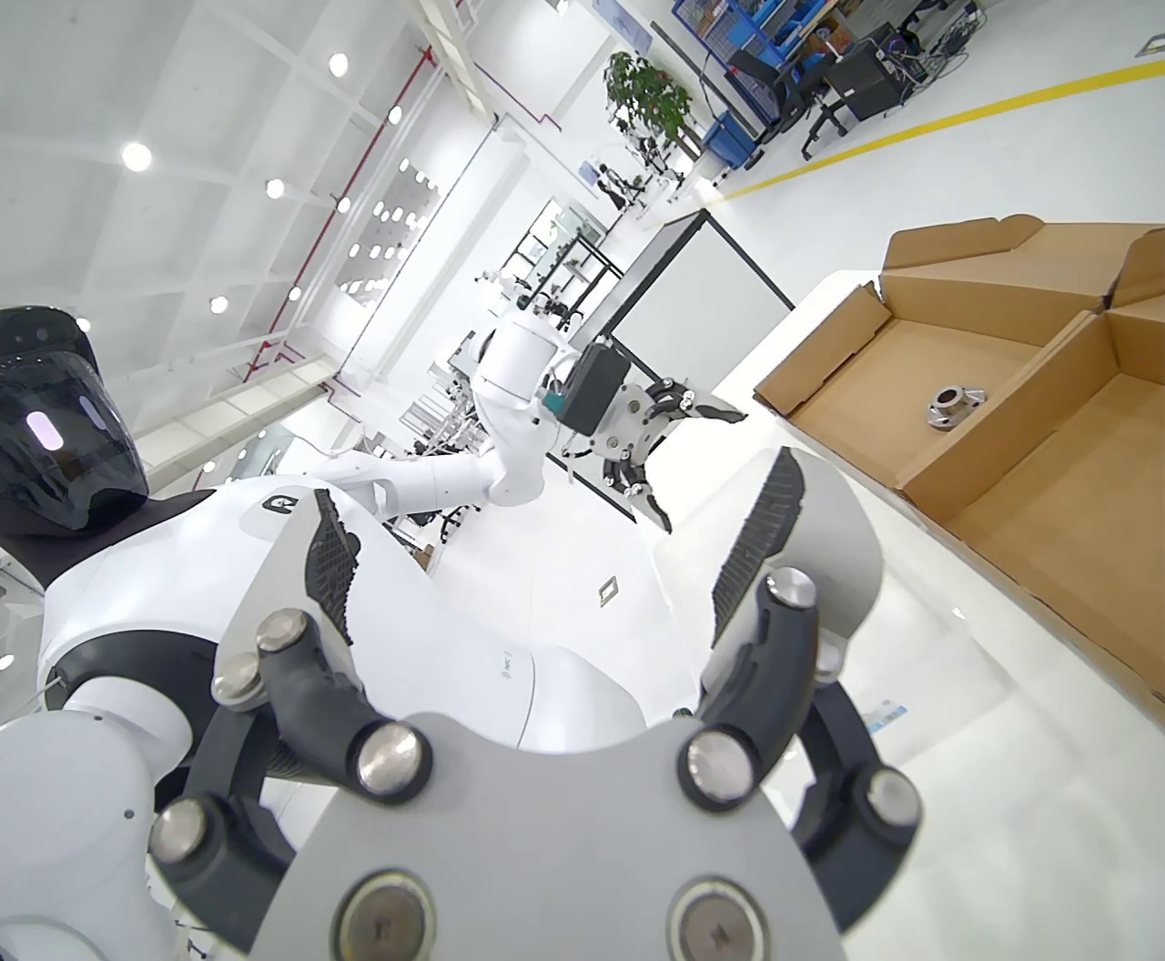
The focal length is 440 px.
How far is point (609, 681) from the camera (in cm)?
60.2
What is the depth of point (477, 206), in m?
5.58
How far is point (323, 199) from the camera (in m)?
5.24
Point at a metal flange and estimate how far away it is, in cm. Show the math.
Pixel: (955, 401)
Opposite edges: (929, 425), (972, 387)
Size in the image = √((972 − 929)² + (425 − 387)²) = 57 px
Real size ≈ 5.9 cm
Depth = focal length × real size / size in the image = 440 × 5.9 / 57 = 45.5 cm
